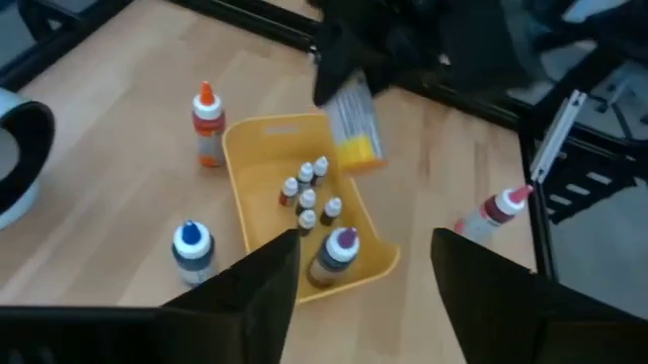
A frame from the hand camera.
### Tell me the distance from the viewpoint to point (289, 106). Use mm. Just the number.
499

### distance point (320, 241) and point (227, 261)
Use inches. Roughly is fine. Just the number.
4

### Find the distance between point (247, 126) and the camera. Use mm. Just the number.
366

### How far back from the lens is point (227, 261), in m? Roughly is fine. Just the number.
0.35

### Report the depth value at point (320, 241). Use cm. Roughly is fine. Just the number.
39

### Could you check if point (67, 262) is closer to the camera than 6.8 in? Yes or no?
No.

